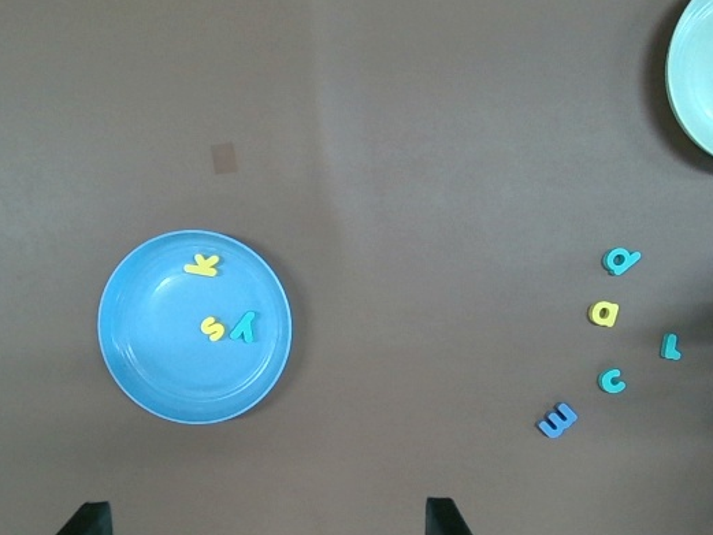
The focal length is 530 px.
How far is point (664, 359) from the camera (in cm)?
54.7
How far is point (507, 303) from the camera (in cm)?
54.7
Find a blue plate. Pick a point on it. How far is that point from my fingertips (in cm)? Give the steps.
Where the fingertips would meet: pixel (272, 510), depth ≈ 16.4 cm
Blue plate: pixel (166, 357), depth ≈ 56.1 cm
Forward = object depth − fingertip depth = 56.1 − 16.4 = 39.7 cm
Right of the fingertips ≈ -13.7 cm
Down from the fingertips ≈ -1.1 cm
Total distance = √(forward² + right² + down²) = √(39.7² + (-13.7)² + (-1.1)²) = 42.0 cm
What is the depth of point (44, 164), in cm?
54.8
